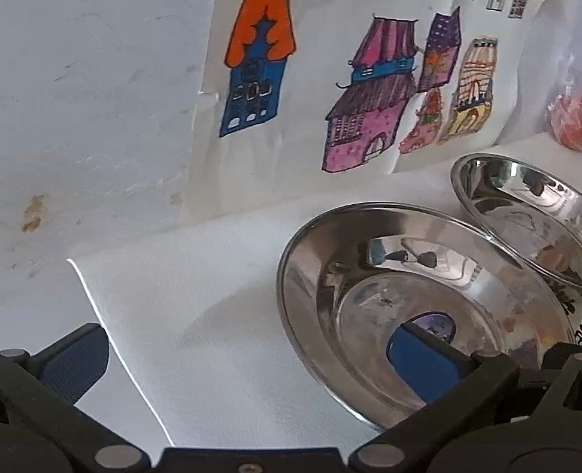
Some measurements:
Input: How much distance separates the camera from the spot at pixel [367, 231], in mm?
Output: 234 mm
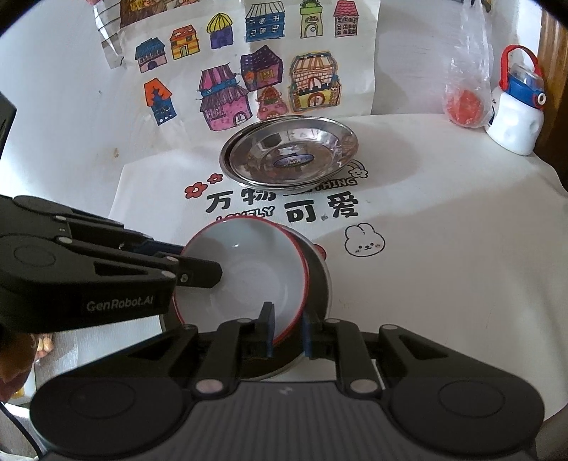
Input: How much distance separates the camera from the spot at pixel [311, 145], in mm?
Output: 331 mm
